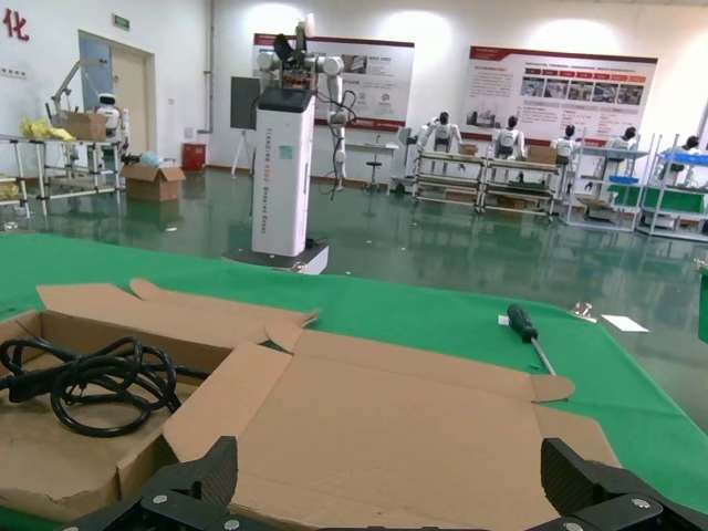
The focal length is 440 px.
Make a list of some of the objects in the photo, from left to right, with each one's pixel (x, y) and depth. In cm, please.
- brown cardboard box: [52, 471], 32.6 cm
- metal shelf rack: [70, 180], 459.7 cm
- brown cardboard box: [85, 126], 451.2 cm
- white robot: [117, 129], 506.9 cm
- black power cable: [127, 371], 36.9 cm
- brown cardboard box: [143, 181], 499.9 cm
- red box: [194, 155], 673.0 cm
- white robot: [292, 79], 257.6 cm
- open cardboard box: [330, 429], 33.4 cm
- wall poster: [378, 73], 642.3 cm
- white robot: [444, 133], 624.0 cm
- brown cardboard box: [465, 148], 628.3 cm
- white robot: [509, 142], 624.9 cm
- screwdriver: [520, 321], 64.7 cm
- brown cardboard box: [535, 154], 616.5 cm
- metal shelf rack: [580, 210], 615.6 cm
- wall poster: [601, 95], 602.3 cm
- white paper sheet: [624, 323], 289.5 cm

